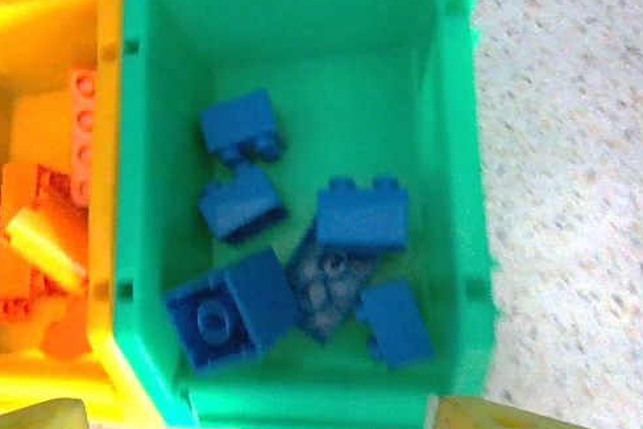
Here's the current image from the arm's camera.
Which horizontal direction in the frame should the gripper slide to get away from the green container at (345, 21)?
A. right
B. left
B.
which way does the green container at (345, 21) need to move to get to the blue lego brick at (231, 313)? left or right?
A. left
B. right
A.
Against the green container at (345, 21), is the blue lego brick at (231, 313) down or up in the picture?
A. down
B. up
A.
